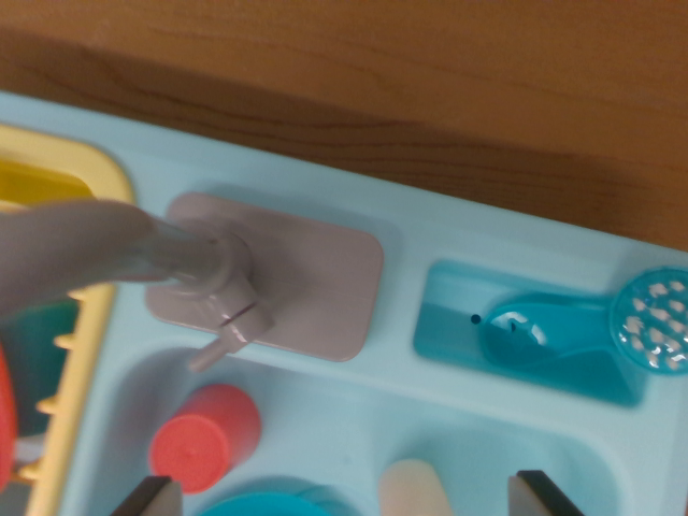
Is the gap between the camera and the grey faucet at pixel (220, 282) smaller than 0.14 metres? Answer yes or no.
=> no
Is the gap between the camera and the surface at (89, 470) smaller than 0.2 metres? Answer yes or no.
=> no
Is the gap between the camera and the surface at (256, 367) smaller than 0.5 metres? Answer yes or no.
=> yes
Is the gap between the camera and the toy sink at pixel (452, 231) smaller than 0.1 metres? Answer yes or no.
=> no
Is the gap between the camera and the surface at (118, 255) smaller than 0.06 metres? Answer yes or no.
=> no
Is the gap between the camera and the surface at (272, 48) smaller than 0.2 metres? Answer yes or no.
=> no
